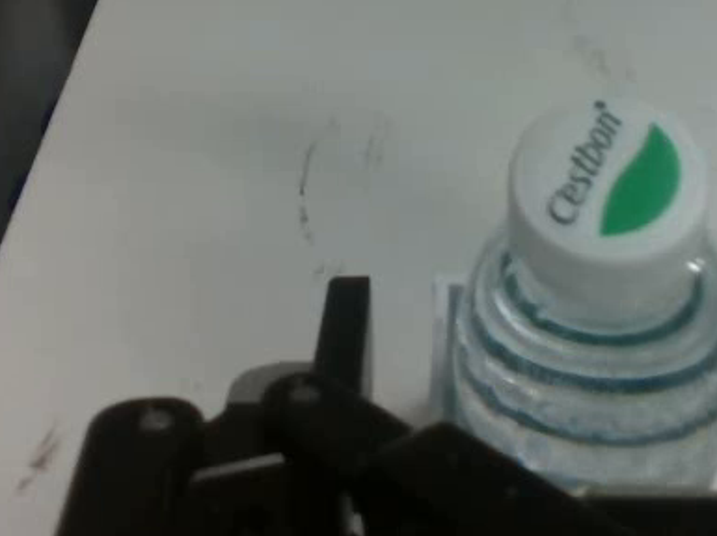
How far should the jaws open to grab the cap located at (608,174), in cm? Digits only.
3.0
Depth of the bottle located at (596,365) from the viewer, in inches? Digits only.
8.2
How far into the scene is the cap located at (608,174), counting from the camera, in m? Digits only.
0.180
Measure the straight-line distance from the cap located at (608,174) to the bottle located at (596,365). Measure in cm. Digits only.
4.6
